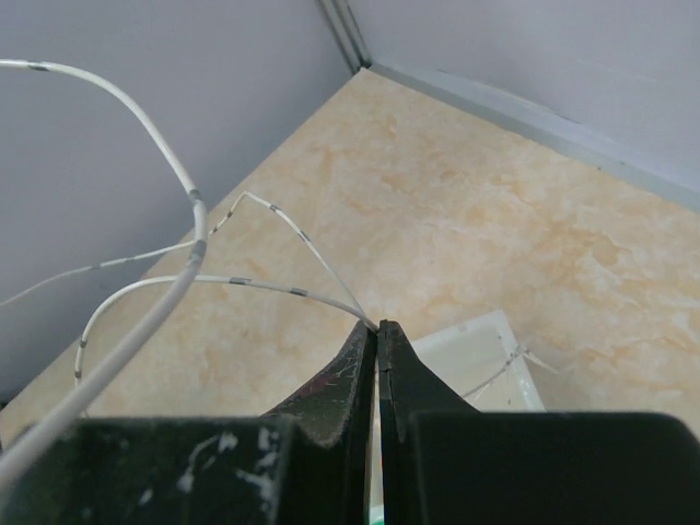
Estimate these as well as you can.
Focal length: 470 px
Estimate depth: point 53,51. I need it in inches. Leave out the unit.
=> 21.2
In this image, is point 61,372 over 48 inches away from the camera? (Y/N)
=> N
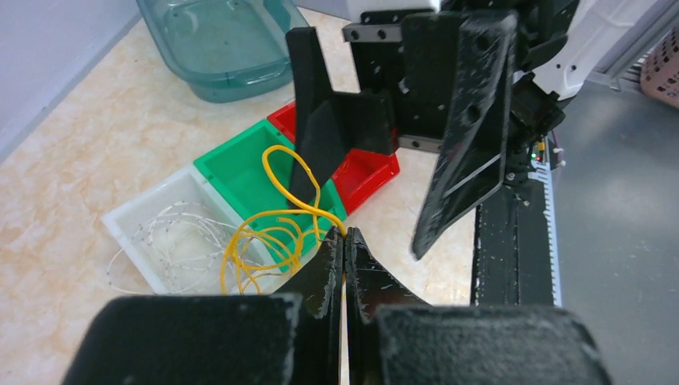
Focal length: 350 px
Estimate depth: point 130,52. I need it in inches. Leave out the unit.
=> 24.9
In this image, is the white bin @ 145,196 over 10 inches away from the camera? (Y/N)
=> Y
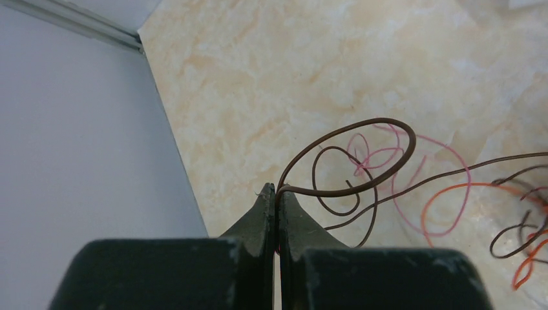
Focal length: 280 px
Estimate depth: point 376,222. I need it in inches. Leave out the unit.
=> 11.1
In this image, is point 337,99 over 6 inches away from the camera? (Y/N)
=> Y
